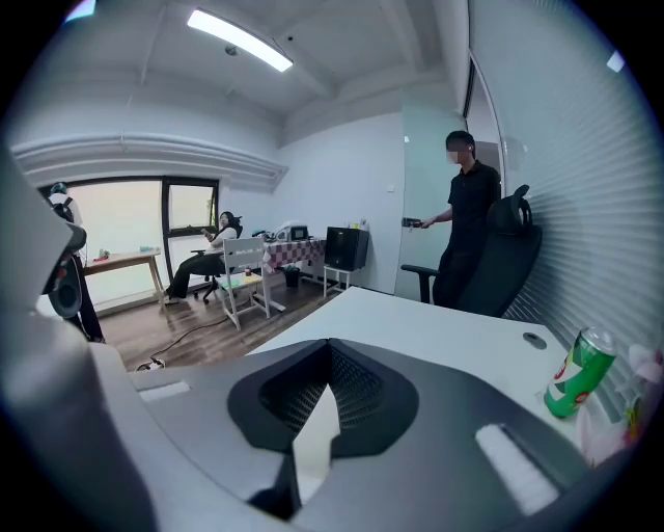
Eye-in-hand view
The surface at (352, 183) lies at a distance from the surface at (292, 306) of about 6.1ft.
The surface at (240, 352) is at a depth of 3.5ft.
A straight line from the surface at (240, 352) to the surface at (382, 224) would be 6.8ft long.
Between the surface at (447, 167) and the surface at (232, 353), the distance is 9.2ft.
